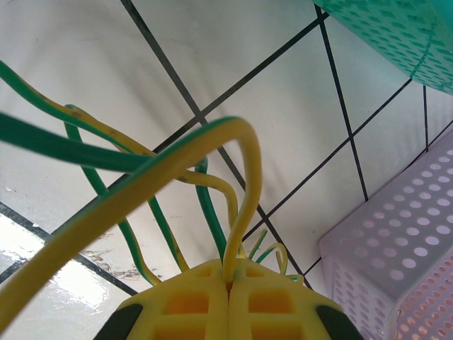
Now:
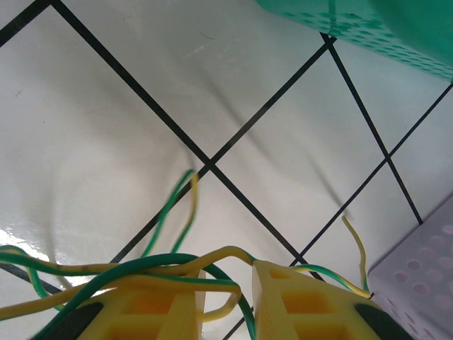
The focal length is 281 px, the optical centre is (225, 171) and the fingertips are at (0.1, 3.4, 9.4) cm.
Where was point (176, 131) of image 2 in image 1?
[172, 77]
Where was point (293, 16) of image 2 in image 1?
out of view
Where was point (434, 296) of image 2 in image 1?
[371, 259]
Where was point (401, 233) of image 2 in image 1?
[351, 207]
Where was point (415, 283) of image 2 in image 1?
[358, 248]
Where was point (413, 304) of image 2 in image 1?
[353, 264]
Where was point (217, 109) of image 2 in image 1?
[210, 65]
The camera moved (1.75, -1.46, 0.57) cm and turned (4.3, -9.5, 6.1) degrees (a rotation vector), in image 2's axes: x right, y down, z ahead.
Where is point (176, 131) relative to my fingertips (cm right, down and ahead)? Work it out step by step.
Same point in image 1: (172, 77)
Lens distortion: small
Corrected for the turn = (172, 77) rotated by (-4.3, 9.5, -6.1) degrees = (212, 105)
Disparity in x = 212 - 176 = 36 px
Pixels from centre = 212 - 225 = -13 px
Depth = (focal length * move right - pixels from centre * move ahead) / disparity = (281 * 1.75 - (-13) * 0.57) / 36 = (491.75 - (-7.41)) / 36 = 499.16 / 36 = 13.9 cm
Right of the camera = (x - centre x) * depth / focal length = (176 - 225) * 13.9 / 281 = -2.4 cm
Down from the camera = (y - centre y) * depth / focal length = (131 - 171) * 13.9 / 281 = -2.0 cm
From the fingertips = (right, down, depth) - fingertips = (-2.4, -2.0, 13.9) - (0.1, 3.4, 9.4) = (-2.5, -5.4, 4.5) cm
Between the fingers? no
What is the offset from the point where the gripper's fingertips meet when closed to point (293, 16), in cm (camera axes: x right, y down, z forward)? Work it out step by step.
Same point in image 1: out of view, so can't triangulate
Depth ~ 12.8 cm
Right of the camera = (x - centre x) * depth / focal length = (293 - 225) * 12.8 / 281 = 3.1 cm
Down from the camera = (y - centre y) * depth / focal length = (16 - 171) * 12.8 / 281 = -7.1 cm
From the fingertips = (right, down, depth) - fingertips = (3.1, -7.1, 12.8) - (0.1, 3.4, 9.4) = (3.0, -10.5, 3.4) cm
Between the fingers? no
